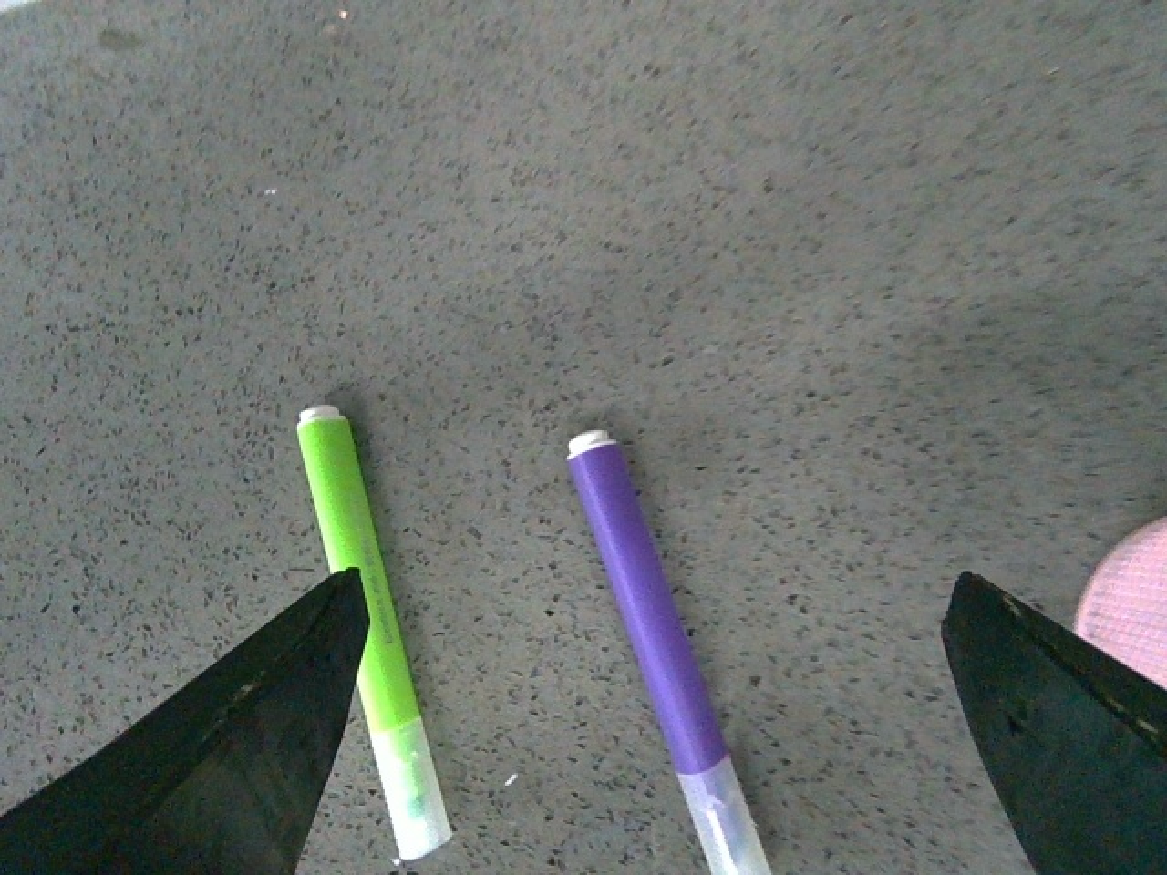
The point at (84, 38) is 0.0 centimetres above the floor.
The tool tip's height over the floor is 11.2 centimetres.
